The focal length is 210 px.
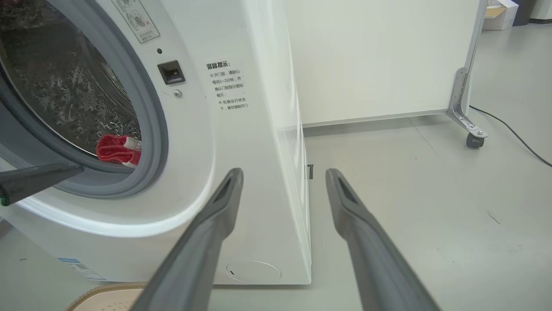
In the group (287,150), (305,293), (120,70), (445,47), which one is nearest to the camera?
(120,70)

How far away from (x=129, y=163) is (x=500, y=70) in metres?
1.719

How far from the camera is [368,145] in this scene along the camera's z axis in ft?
2.537

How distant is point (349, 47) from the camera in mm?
661

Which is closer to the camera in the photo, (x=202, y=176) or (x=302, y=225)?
(x=202, y=176)

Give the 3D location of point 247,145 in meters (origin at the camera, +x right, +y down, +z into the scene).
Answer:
(-0.028, -0.010, 0.220)

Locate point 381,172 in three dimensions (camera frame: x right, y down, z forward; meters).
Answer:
(0.331, 0.057, 0.649)

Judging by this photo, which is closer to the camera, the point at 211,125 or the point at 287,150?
the point at 211,125

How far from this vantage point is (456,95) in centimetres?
70.2

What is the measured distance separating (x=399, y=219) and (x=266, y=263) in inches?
13.83

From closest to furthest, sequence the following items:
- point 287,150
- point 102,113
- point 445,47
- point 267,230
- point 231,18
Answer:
point 231,18, point 287,150, point 267,230, point 102,113, point 445,47

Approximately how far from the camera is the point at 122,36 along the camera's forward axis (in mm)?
185

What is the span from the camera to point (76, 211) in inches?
13.93

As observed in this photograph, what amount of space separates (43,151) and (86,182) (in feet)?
0.303

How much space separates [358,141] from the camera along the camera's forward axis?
808 mm

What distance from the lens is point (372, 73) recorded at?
0.700 m

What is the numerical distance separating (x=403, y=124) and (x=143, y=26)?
3.022 ft

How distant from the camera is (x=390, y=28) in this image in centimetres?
61.5

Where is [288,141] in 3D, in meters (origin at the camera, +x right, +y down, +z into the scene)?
(0.019, -0.018, 0.286)

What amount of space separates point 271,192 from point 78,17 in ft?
0.819

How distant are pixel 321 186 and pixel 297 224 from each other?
0.367 m

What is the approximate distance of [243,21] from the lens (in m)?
0.157

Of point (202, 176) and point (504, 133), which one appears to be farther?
point (504, 133)
